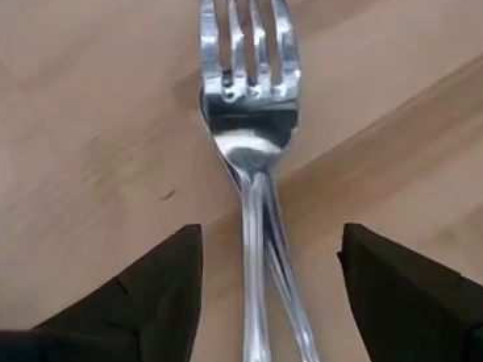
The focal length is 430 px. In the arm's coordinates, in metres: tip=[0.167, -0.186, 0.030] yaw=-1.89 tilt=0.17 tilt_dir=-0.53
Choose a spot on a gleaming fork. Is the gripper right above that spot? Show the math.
Gleaming fork: at (252, 129)
Going straight down, the gripper lands at: (258, 210)
Offset right in the picture ≈ -0.002 m
Offset up in the picture ≈ 0.027 m
Picture right, in the arm's axes = (cos(yaw), sin(yaw)) = (cos(-1.89), sin(-1.89)) = (-0.314, -0.949)
Picture up, in the arm's axes = (-sin(yaw), cos(yaw)) = (0.949, -0.314)
Move = offset right · picture right + offset up · picture up = -0.002 · (-0.314, -0.949) + 0.027 · (0.949, -0.314) = (0.026, -0.007) m
Goal = tip + move = (0.167, -0.186) + (0.026, -0.007) = (0.193, -0.193) m
Length of the move = √(0.026² + (-0.007)²) = 0.027 m
Lined up (within 0.02 m)? 0.027 ≥ 0.02, so no
